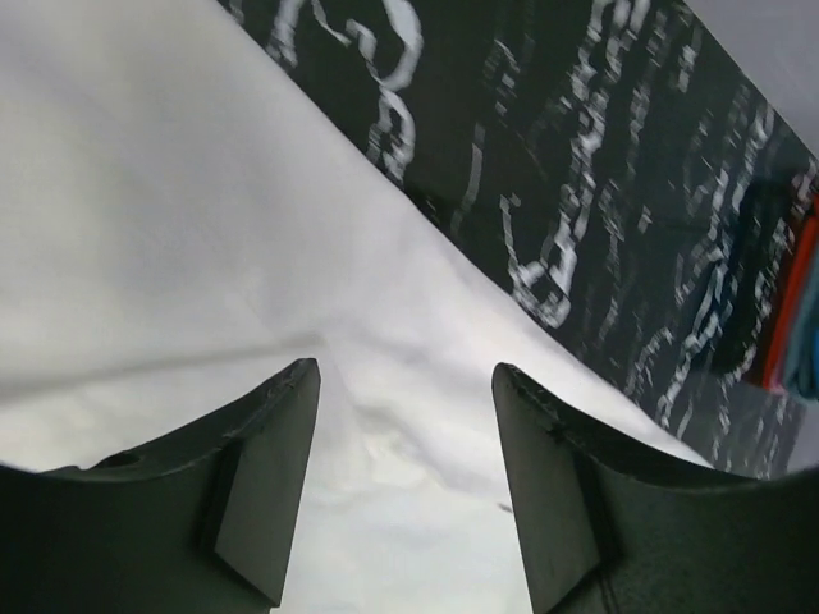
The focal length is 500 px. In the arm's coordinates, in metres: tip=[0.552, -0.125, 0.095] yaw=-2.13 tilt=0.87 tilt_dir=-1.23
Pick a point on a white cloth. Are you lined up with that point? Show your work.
White cloth: at (200, 237)
Spot straight below the gripper: (303, 326)
Gap right in the picture ≈ -0.037 m
Gap up in the picture ≈ 0.038 m
Picture right, in the arm's axes = (cos(yaw), sin(yaw)) = (cos(-2.13), sin(-2.13)) = (-0.531, -0.848)
Picture up, in the arm's axes = (-sin(yaw), cos(yaw)) = (0.848, -0.531)
Move = gap right × picture right + gap up × picture up = -0.037 × (-0.531, -0.848) + 0.038 × (0.848, -0.531) = (0.052, 0.011) m
New position = tip + move = (0.552, -0.125) + (0.052, 0.011) = (0.604, -0.114) m
Distance to move = √(0.052² + 0.011²) = 0.053 m
Lined up (within 0.02 m)? 0.053 ≥ 0.02, so no
